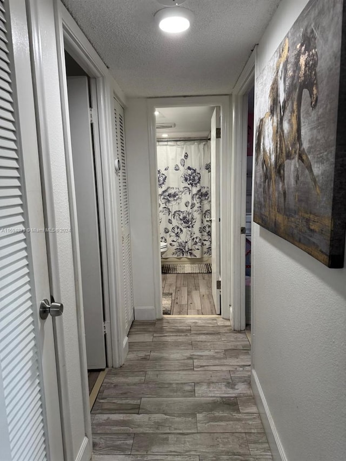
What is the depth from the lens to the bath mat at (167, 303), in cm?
350.2
